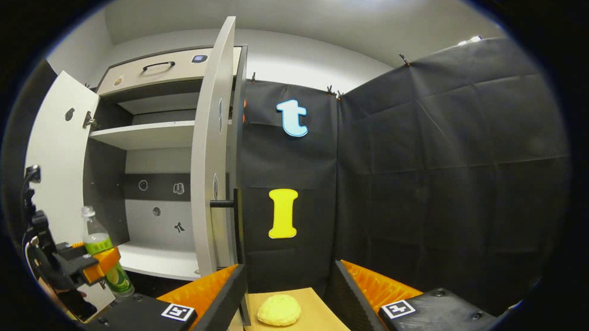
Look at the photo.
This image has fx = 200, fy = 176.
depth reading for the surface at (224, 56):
24 centimeters
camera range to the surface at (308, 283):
105 centimeters
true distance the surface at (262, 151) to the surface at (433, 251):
107 centimeters
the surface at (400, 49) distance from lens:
205 centimeters
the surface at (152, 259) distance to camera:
45 centimeters
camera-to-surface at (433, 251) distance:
56 centimeters
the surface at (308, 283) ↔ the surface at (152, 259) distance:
100 centimeters
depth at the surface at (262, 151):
112 centimeters
